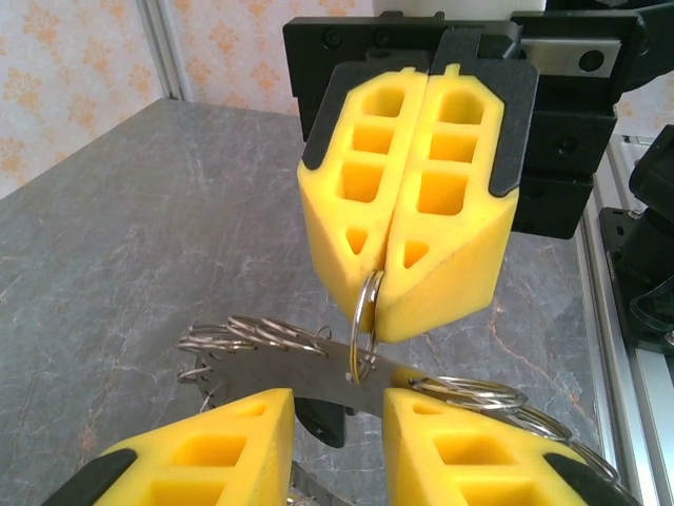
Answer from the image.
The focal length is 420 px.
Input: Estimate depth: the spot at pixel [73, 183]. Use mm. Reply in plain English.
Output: Relative to the camera, the spot at pixel [73, 183] sits at a depth of 567 mm.
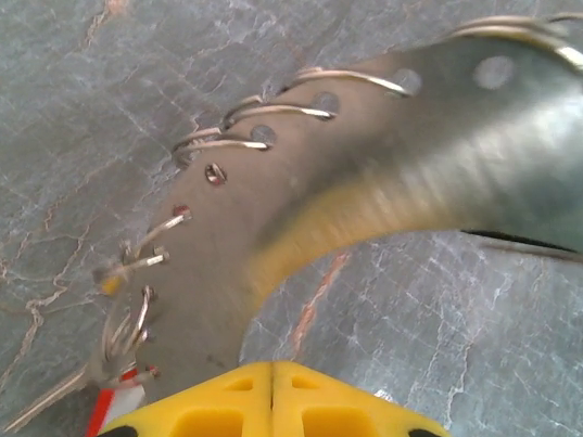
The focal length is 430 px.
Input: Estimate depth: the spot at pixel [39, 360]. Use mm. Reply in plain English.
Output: Relative to the camera, the spot at pixel [39, 360] sits at a depth of 143 mm.
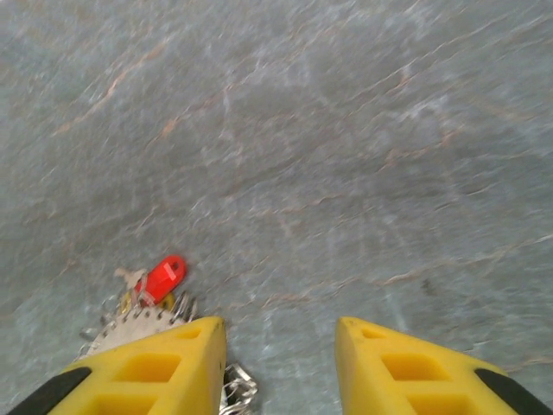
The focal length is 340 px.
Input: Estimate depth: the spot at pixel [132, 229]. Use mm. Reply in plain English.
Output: Relative to the camera, the spot at pixel [132, 229] sits at a depth of 279 mm.
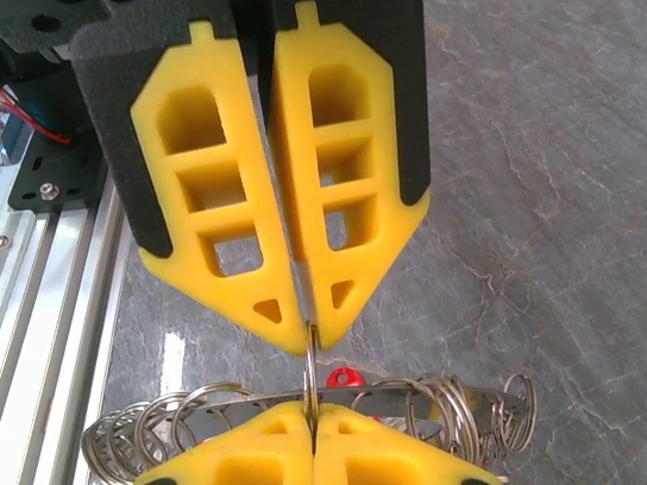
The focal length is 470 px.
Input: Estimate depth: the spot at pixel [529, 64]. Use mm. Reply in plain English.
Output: Relative to the camera, the spot at pixel [529, 64] sits at a depth of 415 mm.
